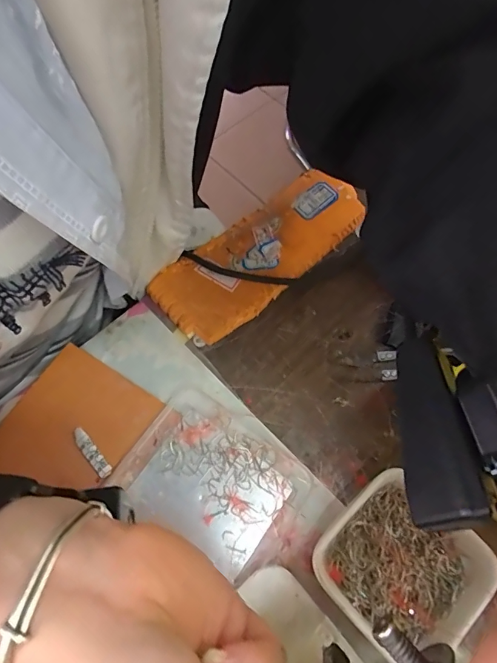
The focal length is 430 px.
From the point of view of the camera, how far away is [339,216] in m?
0.347

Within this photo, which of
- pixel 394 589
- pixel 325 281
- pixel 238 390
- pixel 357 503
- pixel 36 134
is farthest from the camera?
pixel 325 281

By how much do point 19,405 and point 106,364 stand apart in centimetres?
6.1

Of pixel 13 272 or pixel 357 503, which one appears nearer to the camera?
pixel 13 272

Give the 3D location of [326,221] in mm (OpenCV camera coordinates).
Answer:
(62, -88, 346)

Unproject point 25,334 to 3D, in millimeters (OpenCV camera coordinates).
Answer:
(-123, 2, 238)

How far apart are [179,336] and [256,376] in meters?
0.064

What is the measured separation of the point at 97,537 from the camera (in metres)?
0.160

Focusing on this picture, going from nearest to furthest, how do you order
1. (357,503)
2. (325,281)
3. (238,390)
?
(357,503)
(238,390)
(325,281)

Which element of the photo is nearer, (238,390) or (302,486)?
(302,486)

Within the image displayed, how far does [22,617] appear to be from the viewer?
0.134 meters

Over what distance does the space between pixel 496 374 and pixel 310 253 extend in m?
0.207

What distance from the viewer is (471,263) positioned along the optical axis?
0.458 ft

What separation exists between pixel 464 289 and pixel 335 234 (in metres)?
0.209

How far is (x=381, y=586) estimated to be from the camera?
23.8cm

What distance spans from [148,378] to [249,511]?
4.38 inches

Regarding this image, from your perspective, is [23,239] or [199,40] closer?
[199,40]

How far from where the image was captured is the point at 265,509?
0.269m

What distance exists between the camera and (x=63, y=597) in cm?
14.1

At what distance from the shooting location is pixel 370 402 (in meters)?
0.303

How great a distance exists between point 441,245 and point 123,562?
0.515 ft

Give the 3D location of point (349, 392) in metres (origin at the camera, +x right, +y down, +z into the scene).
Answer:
(0.071, 0.043, 0.305)

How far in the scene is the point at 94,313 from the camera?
33.7 centimetres
